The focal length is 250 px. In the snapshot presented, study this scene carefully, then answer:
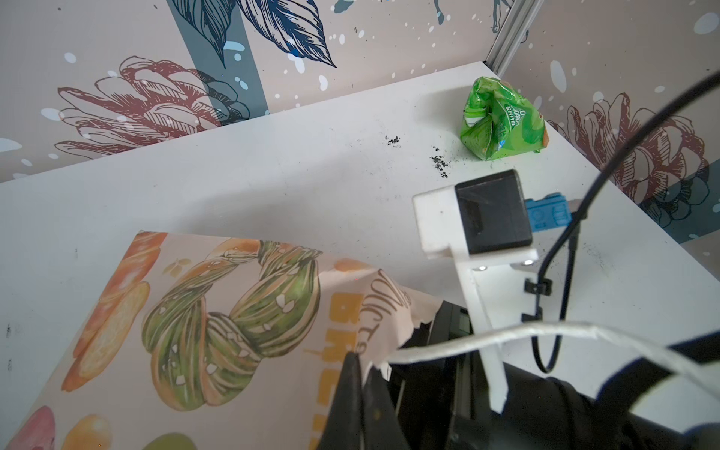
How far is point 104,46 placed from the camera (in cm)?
31.8

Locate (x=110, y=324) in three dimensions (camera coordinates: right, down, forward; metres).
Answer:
(-0.145, 0.057, 0.148)

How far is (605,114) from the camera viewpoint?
19.24 inches

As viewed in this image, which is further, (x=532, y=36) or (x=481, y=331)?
(x=532, y=36)

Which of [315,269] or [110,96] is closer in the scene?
[315,269]

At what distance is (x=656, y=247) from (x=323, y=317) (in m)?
0.569

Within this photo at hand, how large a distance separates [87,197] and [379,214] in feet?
1.362

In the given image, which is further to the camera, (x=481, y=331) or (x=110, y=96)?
(x=110, y=96)

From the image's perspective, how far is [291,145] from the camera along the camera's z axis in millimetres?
435

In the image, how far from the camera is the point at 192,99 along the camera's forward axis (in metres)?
0.408

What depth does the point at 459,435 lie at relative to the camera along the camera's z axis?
0.088m

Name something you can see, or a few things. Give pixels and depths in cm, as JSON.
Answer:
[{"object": "cream-white paper carrier bag", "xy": [203, 311], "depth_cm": 14.5}]

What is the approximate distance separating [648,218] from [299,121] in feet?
2.050

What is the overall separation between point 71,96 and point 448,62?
673 millimetres

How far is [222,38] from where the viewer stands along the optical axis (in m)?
0.367

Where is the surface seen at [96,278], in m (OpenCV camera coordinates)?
(-0.319, 0.067, 0.308)

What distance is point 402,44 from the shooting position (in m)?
0.507

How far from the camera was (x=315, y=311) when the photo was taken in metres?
0.124
